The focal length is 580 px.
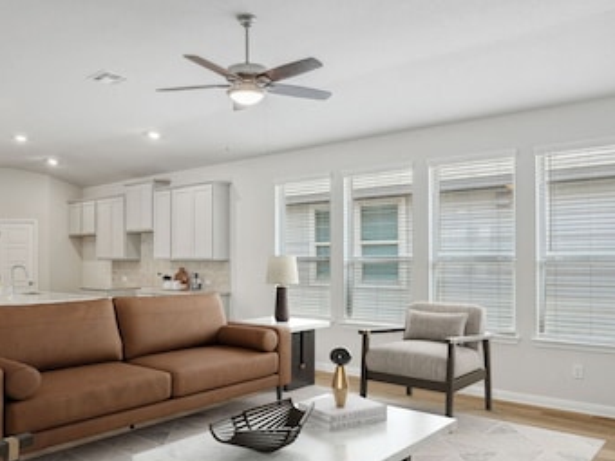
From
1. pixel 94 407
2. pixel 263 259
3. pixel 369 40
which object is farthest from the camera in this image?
pixel 263 259

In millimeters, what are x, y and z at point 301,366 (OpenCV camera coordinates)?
(-69, 1255, 5319)

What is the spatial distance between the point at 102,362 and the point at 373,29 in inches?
113

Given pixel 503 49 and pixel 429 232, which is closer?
pixel 503 49

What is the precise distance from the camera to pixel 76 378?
3.42 metres

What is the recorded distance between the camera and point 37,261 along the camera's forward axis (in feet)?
30.2

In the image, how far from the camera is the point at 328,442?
8.53 feet

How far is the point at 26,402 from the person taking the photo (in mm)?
2972

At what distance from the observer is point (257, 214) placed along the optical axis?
23.7ft

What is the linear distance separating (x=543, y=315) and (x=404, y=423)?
2735 mm

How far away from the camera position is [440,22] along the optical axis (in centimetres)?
362

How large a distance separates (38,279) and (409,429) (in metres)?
8.05

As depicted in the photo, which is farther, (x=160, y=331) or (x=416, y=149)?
(x=416, y=149)

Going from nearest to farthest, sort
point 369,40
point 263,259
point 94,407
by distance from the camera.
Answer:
point 94,407 → point 369,40 → point 263,259

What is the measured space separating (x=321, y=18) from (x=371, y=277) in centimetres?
332

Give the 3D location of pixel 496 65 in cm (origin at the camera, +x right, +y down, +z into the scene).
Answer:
(133, -116, 430)

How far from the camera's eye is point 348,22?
3588mm

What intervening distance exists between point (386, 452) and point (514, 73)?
308 centimetres

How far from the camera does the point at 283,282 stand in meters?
5.39

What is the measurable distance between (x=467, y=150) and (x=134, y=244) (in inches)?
212

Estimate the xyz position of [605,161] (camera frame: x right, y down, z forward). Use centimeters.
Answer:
(236, -54, 489)

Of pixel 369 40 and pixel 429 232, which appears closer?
pixel 369 40

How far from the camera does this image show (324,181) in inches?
262
